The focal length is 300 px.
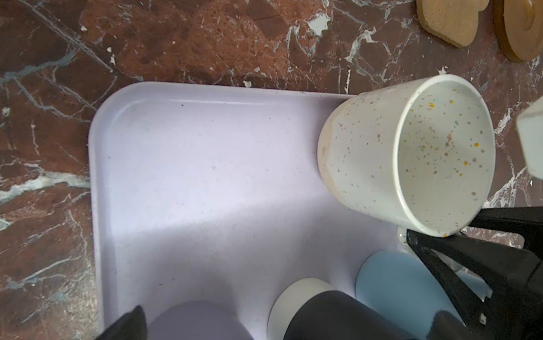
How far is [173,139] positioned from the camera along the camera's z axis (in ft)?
0.657

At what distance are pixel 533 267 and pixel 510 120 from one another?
0.307 metres

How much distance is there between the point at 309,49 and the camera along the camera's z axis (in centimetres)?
23.6

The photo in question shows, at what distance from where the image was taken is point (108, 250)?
0.191m

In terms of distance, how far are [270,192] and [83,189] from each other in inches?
4.81

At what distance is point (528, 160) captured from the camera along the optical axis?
0.121 metres

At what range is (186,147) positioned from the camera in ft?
0.670

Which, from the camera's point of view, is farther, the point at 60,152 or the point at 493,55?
the point at 493,55

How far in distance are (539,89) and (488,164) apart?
0.309 m

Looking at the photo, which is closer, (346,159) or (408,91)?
(408,91)

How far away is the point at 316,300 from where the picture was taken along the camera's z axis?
0.221m

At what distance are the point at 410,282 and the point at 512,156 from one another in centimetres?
27.5

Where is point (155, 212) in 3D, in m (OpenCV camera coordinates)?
(-0.076, 0.025, 0.202)

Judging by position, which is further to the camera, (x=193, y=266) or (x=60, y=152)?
(x=193, y=266)

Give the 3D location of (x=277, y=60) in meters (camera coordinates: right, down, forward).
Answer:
(0.005, -0.078, 0.227)

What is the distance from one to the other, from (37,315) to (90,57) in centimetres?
14.4

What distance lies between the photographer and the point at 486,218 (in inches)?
7.31

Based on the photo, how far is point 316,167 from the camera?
24.9 cm

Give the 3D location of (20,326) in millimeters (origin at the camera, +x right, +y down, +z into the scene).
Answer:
(-144, 83, 183)

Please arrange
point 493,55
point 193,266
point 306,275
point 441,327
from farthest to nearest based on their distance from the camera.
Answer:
point 493,55, point 306,275, point 193,266, point 441,327

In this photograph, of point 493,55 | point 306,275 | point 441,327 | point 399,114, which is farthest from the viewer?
point 493,55

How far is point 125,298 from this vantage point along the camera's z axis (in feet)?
0.660

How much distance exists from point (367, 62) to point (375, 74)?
0.044 ft
